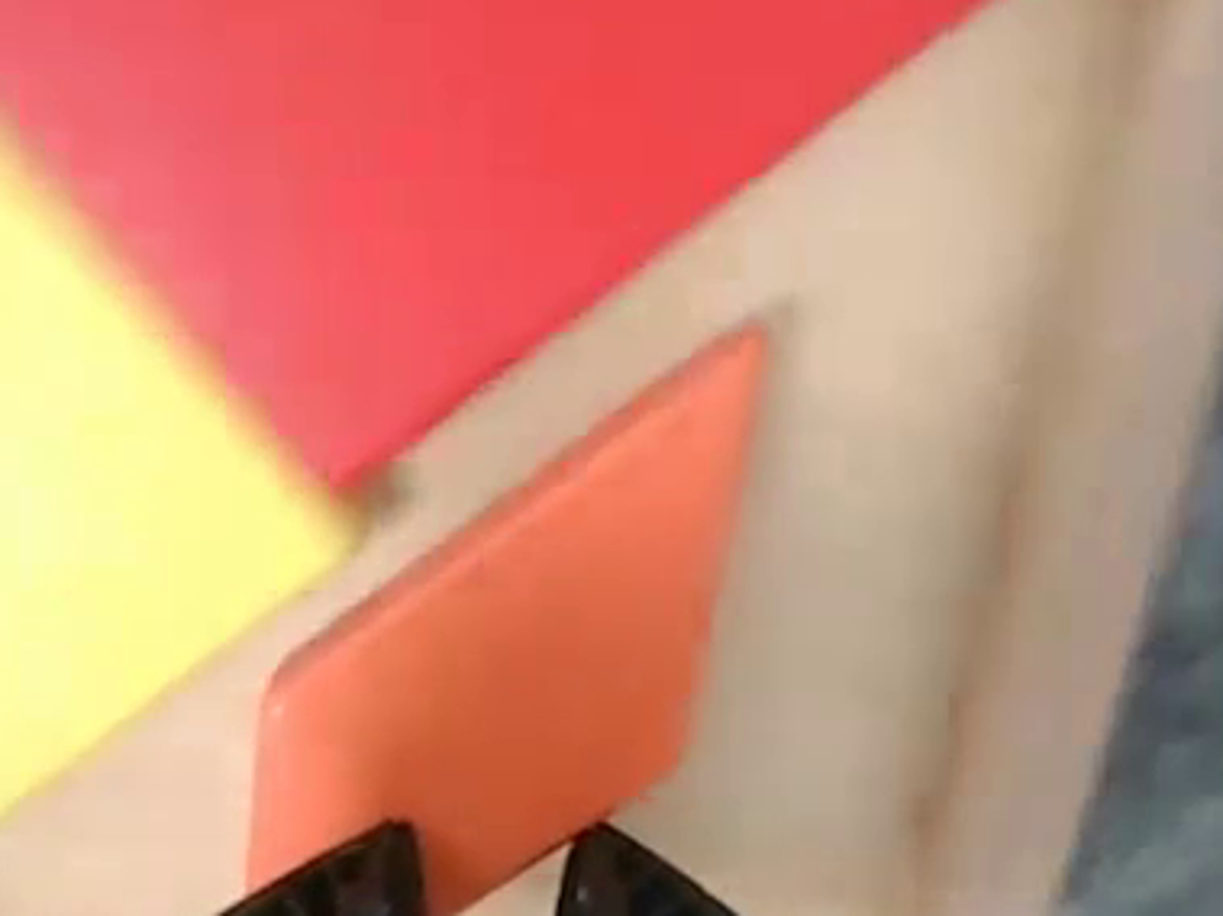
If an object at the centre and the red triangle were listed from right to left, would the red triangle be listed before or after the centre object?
after
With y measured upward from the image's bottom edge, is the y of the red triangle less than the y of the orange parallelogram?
no
